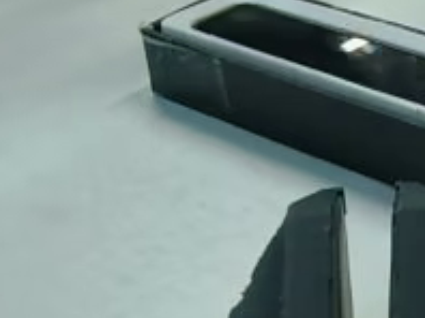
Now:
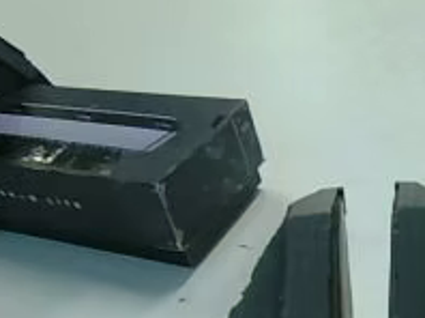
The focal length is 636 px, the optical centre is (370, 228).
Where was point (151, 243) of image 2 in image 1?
[416, 165]
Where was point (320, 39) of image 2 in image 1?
out of view
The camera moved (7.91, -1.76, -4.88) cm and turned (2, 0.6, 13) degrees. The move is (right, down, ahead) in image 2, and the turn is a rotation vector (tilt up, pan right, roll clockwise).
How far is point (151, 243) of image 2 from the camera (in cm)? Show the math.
Match in image 1: (416, 165)
Lens distortion: small
With the camera's turn undone = (416, 165) rotated by (-2, -0.6, -13) degrees = (396, 179)
Shift in x = 396 - 151 = 245 px
Pixels from centre = 396 - 370 = 26 px
Depth = (focal length · move right - pixels from centre · move ahead) / shift = (636 · 7.91 - 26 · (-4.88)) / 245 = (5030.76 - (-126.88)) / 245 = 5157.64 / 245 = 21.1 cm
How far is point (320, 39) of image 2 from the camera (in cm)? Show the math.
Match in image 1: out of view, so can't triangulate
Depth by eye ≈ 34.2 cm
